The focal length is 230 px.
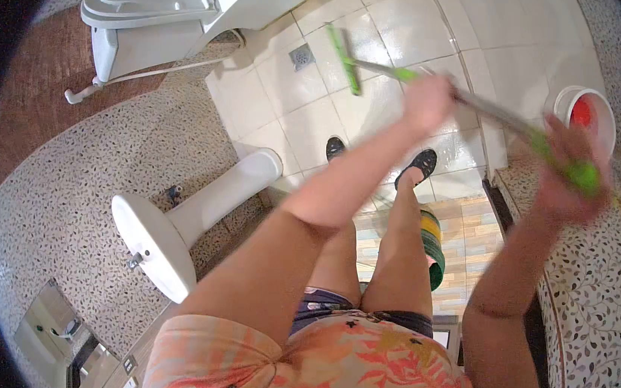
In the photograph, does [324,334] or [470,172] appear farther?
[470,172]

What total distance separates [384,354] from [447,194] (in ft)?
3.123

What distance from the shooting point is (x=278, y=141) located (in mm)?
1190

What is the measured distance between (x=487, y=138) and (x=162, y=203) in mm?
1391

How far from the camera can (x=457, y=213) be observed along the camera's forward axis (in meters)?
0.953

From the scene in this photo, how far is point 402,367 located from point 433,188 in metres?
0.931

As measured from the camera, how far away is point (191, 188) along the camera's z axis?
3.559 ft

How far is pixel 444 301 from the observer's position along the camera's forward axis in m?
1.235

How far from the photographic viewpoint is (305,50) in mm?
888

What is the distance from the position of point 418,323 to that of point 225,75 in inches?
55.31

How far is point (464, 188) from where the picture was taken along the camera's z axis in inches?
33.85

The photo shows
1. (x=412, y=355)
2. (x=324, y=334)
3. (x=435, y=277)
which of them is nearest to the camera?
(x=412, y=355)

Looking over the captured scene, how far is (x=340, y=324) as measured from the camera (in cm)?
22.2

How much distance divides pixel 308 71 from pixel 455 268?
4.383 ft

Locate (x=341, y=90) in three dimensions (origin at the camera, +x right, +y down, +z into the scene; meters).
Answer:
(0.122, -0.443, 0.909)

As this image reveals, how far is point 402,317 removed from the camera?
406 mm

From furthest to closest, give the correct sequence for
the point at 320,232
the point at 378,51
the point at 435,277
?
1. the point at 435,277
2. the point at 378,51
3. the point at 320,232

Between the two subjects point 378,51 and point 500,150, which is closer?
point 500,150

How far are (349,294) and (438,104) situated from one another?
1.400 feet

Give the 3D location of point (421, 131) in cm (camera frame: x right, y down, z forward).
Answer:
(14.0, -8.2, 26.3)

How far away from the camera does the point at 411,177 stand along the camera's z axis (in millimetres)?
881

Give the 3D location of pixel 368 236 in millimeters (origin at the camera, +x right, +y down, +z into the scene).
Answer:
(336, 248, 1296)

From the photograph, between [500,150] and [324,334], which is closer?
[324,334]
